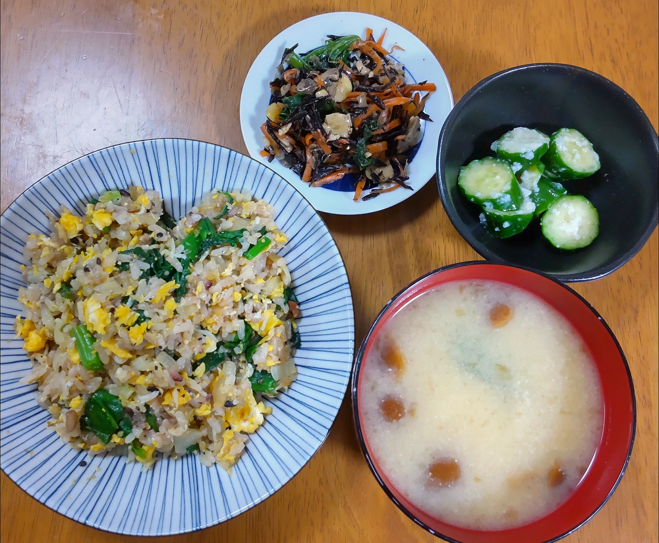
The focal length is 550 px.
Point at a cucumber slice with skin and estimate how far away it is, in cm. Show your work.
Position in the image: (490, 184)
Edge pixels: (460, 168), (522, 201)
Apparent size = sqrt((522 - 460)**2 + (201 - 168)**2) = 70 px
Physical size ~ 3.7 cm
Depth = focal length * physical size / apparent size = 550 * 3.7 / 70 = 29.1 cm
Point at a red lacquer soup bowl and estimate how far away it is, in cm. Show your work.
Position in the image: (611, 393)
Edge pixels: (472, 263), (577, 526)
Apparent size = sqrt((577 - 472)**2 + (526 - 263)**2) = 283 px
Physical size ~ 13.2 cm
Depth = focal length * physical size / apparent size = 550 * 13.2 / 283 = 25.7 cm
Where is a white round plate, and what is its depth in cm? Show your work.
Position in the image: (316, 39)
Edge pixels: (250, 68), (438, 133)
Apparent size = sqrt((438 - 250)**2 + (133 - 68)**2) = 199 px
Physical size ~ 11.4 cm
Depth = focal length * physical size / apparent size = 550 * 11.4 / 199 = 31.5 cm
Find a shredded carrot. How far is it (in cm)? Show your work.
Position in the image: (308, 158)
Edge pixels: (306, 180), (308, 133)
Apparent size = sqrt((308 - 306)**2 + (180 - 133)**2) = 47 px
Physical size ~ 2.6 cm
Depth = focal length * physical size / apparent size = 550 * 2.6 / 47 = 30.4 cm
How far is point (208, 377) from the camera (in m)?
0.26
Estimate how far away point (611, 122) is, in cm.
28.9
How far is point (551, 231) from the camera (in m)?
0.29
